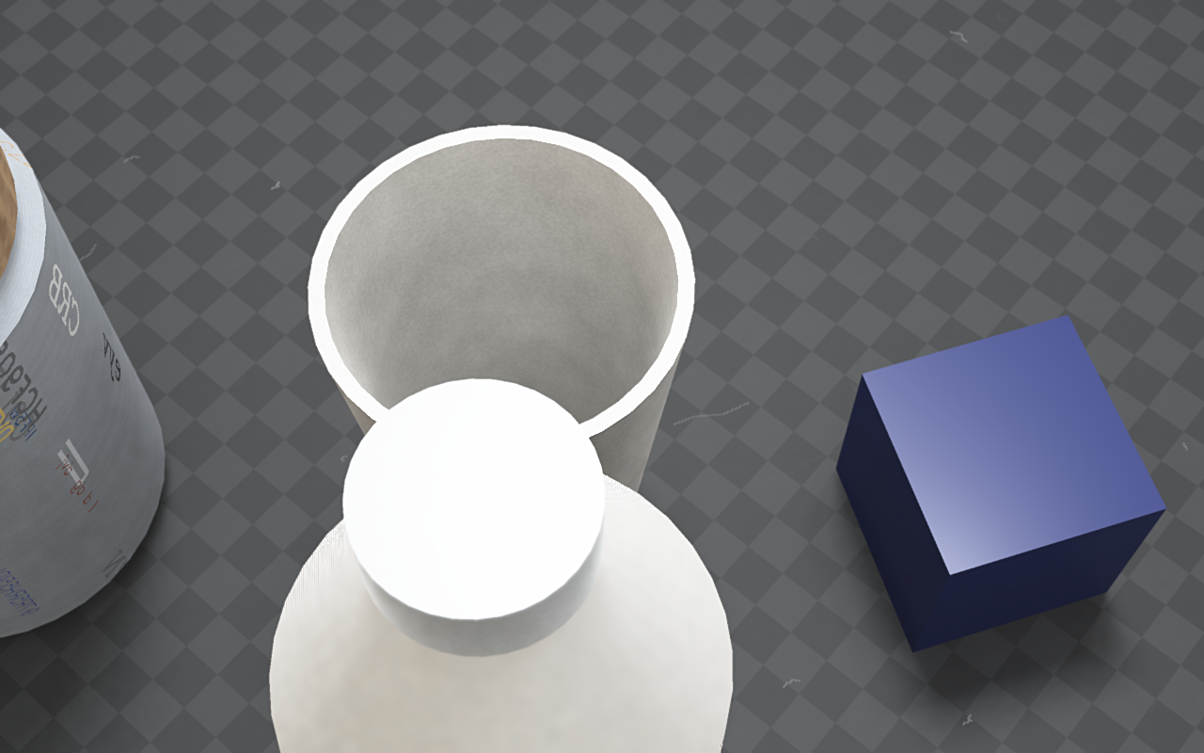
Question: If you measured from the camera, how much farther would the cup near 508,283 be than the bottle near 498,598? In cm, please. Tell me briefly.
Answer: About 18.6 cm.

Question: From where this photo was taken, how far away is the cube near 994,482? In cm, please. Tell me briefly.
Answer: 36.3 cm from the camera.

Question: What's the distance to the surface at 458,174 from the camera position? In cm, please. Tell me briefly.
Answer: It's 34.6 cm away.

